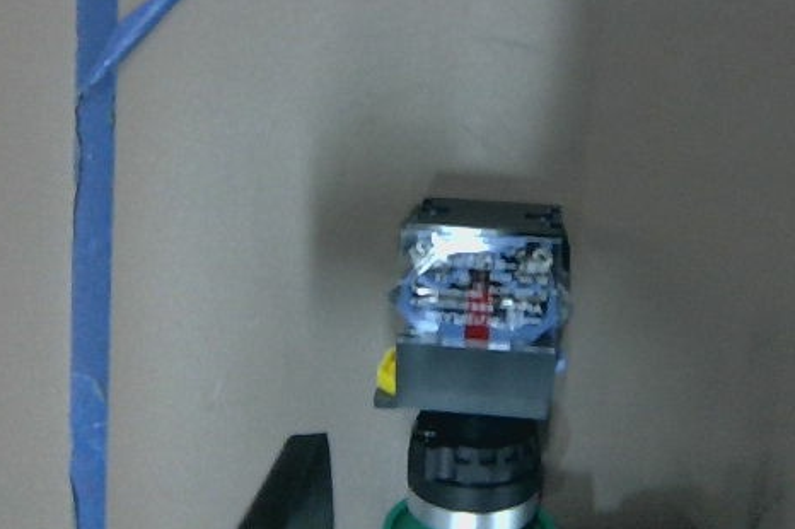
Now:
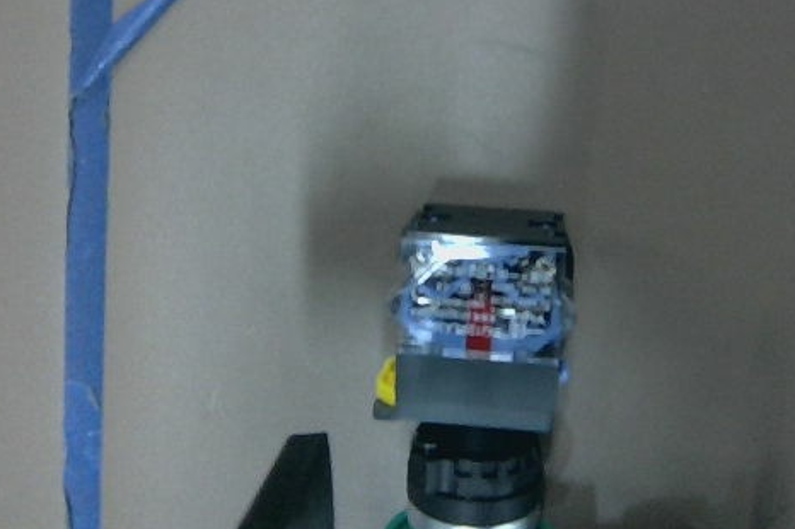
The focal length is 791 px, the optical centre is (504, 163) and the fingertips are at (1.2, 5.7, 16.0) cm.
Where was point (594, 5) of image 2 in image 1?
[588, 5]
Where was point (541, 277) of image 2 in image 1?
[538, 267]
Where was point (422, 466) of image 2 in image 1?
[422, 453]
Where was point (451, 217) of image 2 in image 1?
[450, 210]
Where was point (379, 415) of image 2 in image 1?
[380, 404]
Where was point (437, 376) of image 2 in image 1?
[437, 365]
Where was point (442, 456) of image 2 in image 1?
[442, 443]
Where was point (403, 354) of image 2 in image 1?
[403, 343]
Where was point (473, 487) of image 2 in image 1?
[472, 473]
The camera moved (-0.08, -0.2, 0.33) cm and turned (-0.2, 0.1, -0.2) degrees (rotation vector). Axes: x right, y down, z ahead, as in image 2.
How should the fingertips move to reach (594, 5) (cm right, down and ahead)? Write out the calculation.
In image 1: (588, 5)
Lens distortion: small
Corrected for the turn = (588, 5) rotated by (0.2, -0.1, 0.2) degrees = (587, 2)
Shift in x = 587 − 594 = -7 px, too small to triangulate
Depth by eye ≈ 17.4 cm
Right of the camera = (x − centre x) × depth ÷ focal length = (594 − 504) × 17.4 ÷ 791 = 2.0 cm
Down from the camera = (y − centre y) × depth ÷ focal length = (5 − 163) × 17.4 ÷ 791 = -3.5 cm
Offset = (right, down, depth) − fingertips = (2.0, -3.5, 17.4) − (1.2, 5.7, 16.0) = (0.8, -9.2, 1.4) cm
Would closing now pinch that exact spot? no
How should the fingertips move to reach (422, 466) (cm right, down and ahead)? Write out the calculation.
In image 1: (422, 453)
Lens distortion: small
Corrected for the turn = (422, 453) rotated by (0.2, -0.1, 0.2) degrees = (420, 450)
Shift in y = 450 − 466 = -16 px
Pixels from centre = 450 − 163 = 287 px
Depth = (focal length × move down − pixels from centre × move ahead) ÷ shift = (791 × (-0.2) − 287 × 0.33) ÷ (-16) = (-158.2 − 94.71) ÷ (-16) = -252.91 ÷ (-16) = 15.8 cm
Right of the camera = (x − centre x) × depth ÷ focal length = (422 − 504) × 15.8 ÷ 791 = -1.6 cm
Down from the camera = (y − centre y) × depth ÷ focal length = (466 − 163) × 15.8 ÷ 791 = 6.1 cm
Offset = (right, down, depth) − fingertips = (-1.6, 6.1, 15.8) − (1.2, 5.7, 16.0) = (-2.8, 0.4, -0.2) cm
Would closing now pinch that exact spot? maybe
